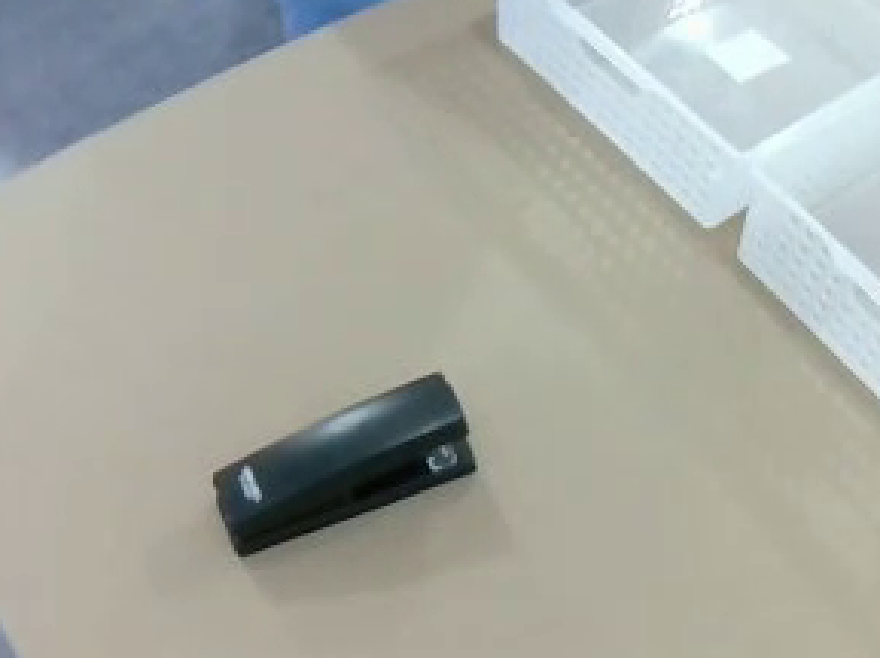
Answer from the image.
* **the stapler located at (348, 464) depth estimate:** 0.475 m
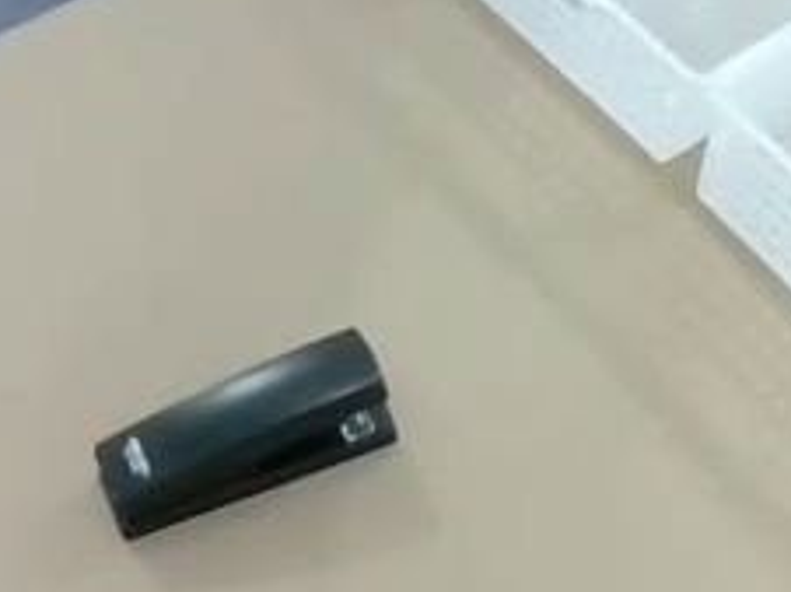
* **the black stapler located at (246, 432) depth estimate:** 0.477 m
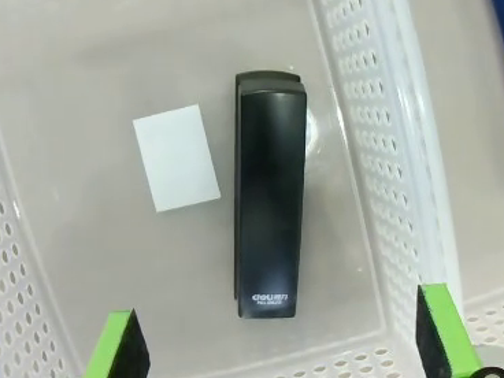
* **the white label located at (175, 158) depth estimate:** 0.256 m
